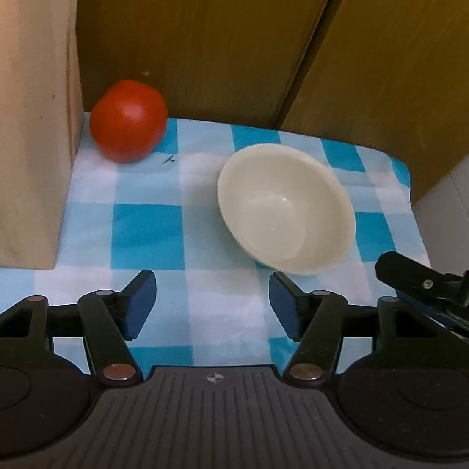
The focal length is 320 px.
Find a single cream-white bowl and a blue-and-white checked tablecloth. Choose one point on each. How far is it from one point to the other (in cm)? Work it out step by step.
Single cream-white bowl: pixel (286, 210), depth: about 27.1 cm
Blue-and-white checked tablecloth: pixel (147, 232), depth: about 23.9 cm
Gap in the image plane: about 11.5 cm
Depth gap = 27.1 - 23.9 = 3.2 cm
Distance = sqrt(gap in the image plane^2 + depth gap^2) = sqrt(11.5^2 + 3.2^2) = 11.9 cm
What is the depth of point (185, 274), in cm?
22.8
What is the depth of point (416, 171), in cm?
43.4
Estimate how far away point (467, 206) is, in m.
0.418
